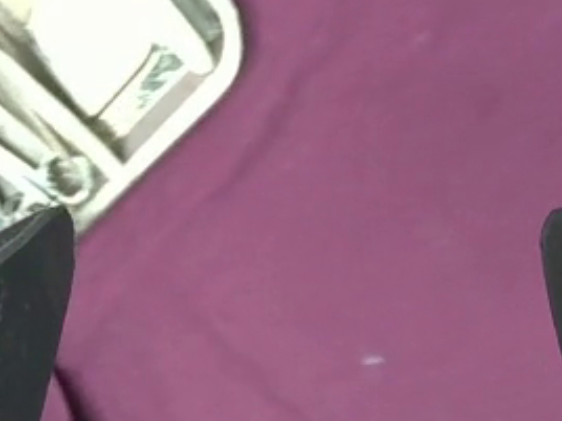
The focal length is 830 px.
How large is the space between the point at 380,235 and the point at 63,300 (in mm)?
225

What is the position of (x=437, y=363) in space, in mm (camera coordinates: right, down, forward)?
(69, 67, 368)

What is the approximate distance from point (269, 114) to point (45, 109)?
0.122 m

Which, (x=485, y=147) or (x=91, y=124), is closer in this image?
(x=485, y=147)

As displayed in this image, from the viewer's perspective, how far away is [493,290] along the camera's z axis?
13.57 inches

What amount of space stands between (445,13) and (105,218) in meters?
0.201

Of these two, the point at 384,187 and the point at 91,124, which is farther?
the point at 91,124

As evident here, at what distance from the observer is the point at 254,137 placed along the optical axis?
1.204 ft

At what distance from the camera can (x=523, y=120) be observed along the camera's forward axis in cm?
31.5

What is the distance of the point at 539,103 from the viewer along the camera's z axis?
0.310 metres

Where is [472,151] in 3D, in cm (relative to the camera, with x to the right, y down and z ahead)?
(7.7, -2.4, 32.8)

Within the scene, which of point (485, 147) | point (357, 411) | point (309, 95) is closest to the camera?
point (485, 147)

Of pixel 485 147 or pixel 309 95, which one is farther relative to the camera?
pixel 309 95

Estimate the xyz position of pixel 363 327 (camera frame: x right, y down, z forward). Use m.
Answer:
(0.038, 0.052, 0.378)

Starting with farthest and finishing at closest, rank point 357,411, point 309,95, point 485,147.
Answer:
1. point 357,411
2. point 309,95
3. point 485,147

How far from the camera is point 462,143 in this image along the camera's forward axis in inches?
12.92

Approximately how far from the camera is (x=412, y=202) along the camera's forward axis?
34.6 cm

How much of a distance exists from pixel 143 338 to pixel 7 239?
315mm

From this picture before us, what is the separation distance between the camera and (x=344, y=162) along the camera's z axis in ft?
1.157

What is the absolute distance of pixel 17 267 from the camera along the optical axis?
0.124 meters

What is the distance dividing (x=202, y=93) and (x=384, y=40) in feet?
0.291

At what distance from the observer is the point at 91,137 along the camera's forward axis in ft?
1.318
